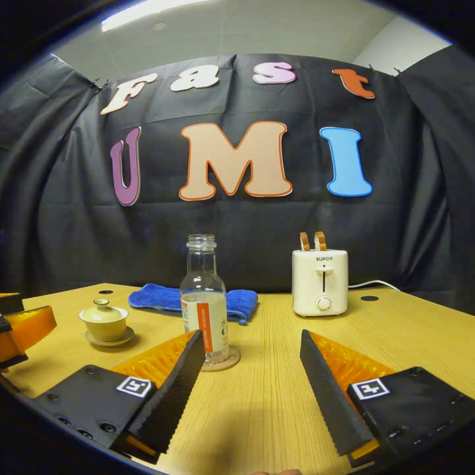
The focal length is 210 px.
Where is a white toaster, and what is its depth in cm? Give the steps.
Location: (320, 282)
Endpoints: (291, 281), (348, 281)
Apparent size = 348 - 291 = 57 px
Actual size: about 13.3 cm
Distance = focal length * actual size / apparent size = 210 * 13.3 / 57 = 49.0 cm
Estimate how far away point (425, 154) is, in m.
0.591
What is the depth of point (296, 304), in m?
0.468
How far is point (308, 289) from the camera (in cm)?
45.4
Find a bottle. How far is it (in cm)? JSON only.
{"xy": [204, 309], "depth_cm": 23.8}
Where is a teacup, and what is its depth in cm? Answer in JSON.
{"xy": [103, 322], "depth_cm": 23.0}
